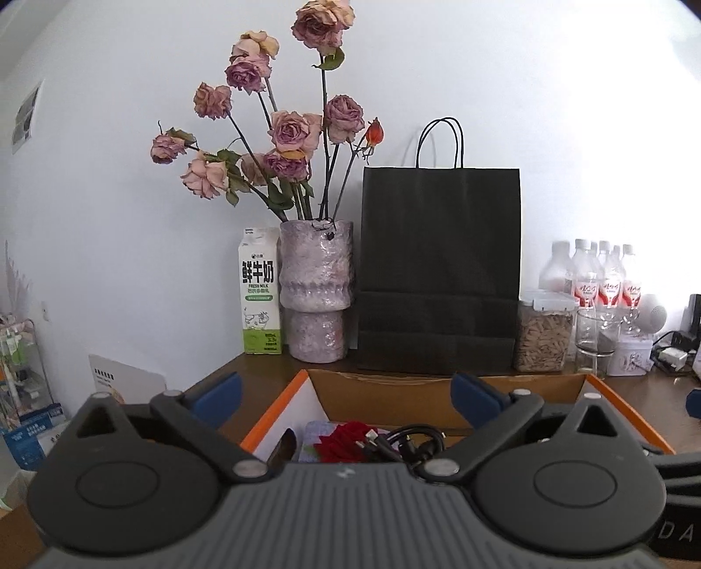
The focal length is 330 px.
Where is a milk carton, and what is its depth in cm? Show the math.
Pixel: (259, 265)
Edges: (258, 228), (261, 353)
Size in pixels = √((261 − 258)² + (353 − 228)²) = 125 px
Physical size ≈ 23.5 cm
Distance from the camera = focal length × physical size / size in pixels = 330 × 23.5 / 125 = 62.0 cm
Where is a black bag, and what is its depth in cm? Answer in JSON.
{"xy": [439, 275], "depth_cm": 49.4}
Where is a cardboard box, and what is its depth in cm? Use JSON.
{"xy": [383, 402], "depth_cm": 34.2}
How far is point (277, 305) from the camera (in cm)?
58.5
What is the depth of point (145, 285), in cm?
77.3
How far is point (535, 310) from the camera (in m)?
0.458
